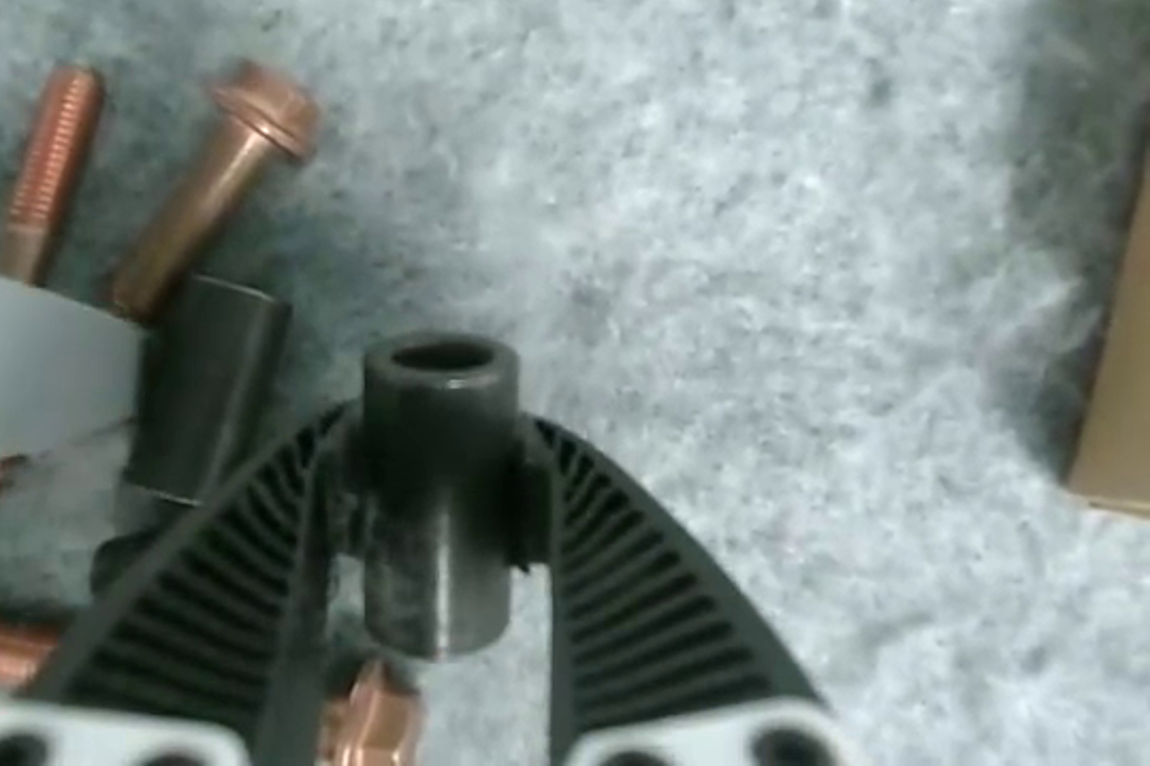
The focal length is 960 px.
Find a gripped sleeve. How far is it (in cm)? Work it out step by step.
Position in the image: (440, 489)
Opposite edges: (440, 333), (440, 660)
Span in the image = 660 - 333 = 327 px
Physical span: about 4.0 cm
Distance = focal length * physical span / span in the image = 960 * 4.0 / 327 = 11.7 cm
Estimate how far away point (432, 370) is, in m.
0.124
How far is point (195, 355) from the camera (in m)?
0.144
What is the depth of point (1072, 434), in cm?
15.1
